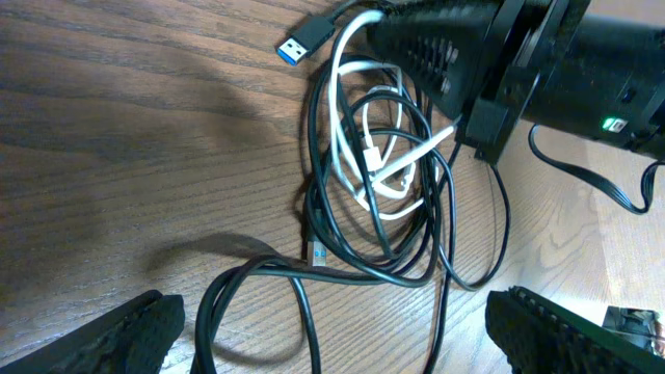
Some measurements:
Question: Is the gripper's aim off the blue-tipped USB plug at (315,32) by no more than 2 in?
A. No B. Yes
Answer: A

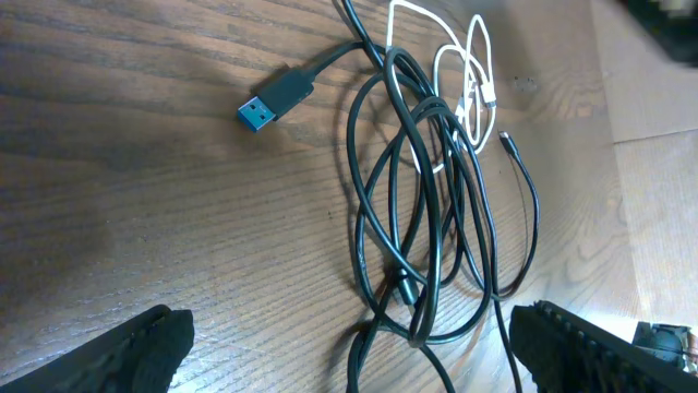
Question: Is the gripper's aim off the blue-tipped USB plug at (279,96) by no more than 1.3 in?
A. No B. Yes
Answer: A

